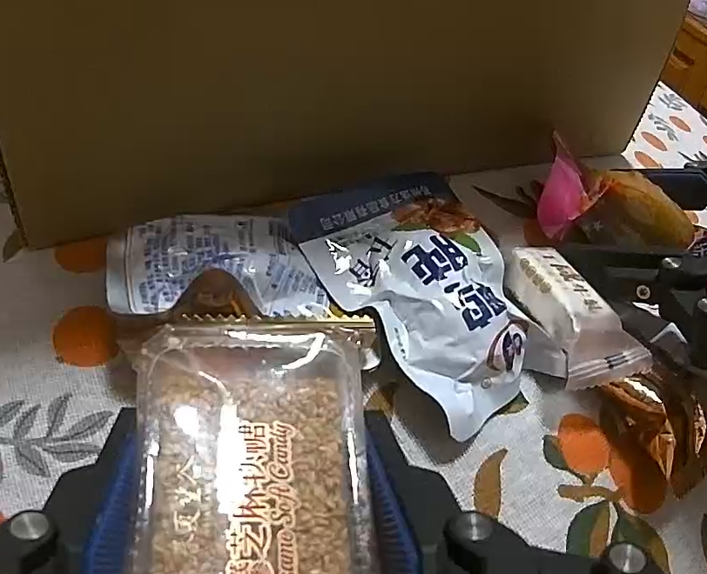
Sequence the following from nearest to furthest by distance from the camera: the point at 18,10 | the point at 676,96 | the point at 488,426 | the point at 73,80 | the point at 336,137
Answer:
the point at 18,10
the point at 73,80
the point at 488,426
the point at 336,137
the point at 676,96

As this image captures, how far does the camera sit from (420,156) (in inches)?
7.95

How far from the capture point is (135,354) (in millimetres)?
130

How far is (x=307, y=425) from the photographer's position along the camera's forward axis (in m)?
0.109

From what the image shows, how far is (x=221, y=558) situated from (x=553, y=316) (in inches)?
4.50

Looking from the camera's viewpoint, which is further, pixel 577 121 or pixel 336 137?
pixel 577 121

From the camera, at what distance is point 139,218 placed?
161 millimetres

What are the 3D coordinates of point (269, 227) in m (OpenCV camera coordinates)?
(-0.025, -0.018, 0.159)

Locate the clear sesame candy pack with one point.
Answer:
(252,535)

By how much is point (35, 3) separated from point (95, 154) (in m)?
0.050

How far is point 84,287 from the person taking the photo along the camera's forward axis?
0.146 meters

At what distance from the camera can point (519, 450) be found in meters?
0.139

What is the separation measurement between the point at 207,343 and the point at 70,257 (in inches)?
2.74

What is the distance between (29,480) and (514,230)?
185 mm

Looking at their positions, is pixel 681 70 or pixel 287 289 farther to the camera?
pixel 681 70

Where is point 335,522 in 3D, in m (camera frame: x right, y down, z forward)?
(-0.002, 0.045, 0.095)

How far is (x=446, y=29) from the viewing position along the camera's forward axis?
15.9cm

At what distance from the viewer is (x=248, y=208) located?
0.181 m
